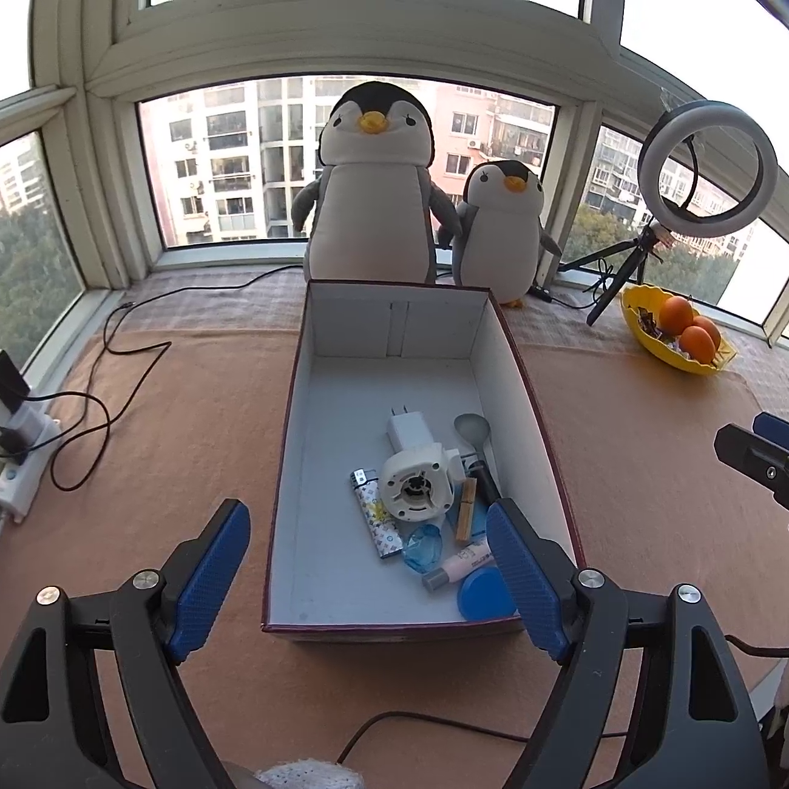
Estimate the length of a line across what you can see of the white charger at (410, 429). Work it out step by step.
Real size: about 3.7 cm
Edges: (389, 435), (427, 425)
Apparent size = sqrt((427 - 389)^2 + (435 - 425)^2) = 39 px
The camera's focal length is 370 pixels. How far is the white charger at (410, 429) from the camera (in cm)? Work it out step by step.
Distance from the camera = focal length * real size / apparent size = 370 * 3.7 / 39 = 35.1 cm
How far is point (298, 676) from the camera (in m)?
0.219
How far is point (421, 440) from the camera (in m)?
0.333
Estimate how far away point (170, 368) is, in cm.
40.8
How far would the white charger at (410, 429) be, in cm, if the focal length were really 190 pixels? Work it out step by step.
Distance from the camera = focal length * real size / apparent size = 190 * 3.7 / 39 = 18.0 cm
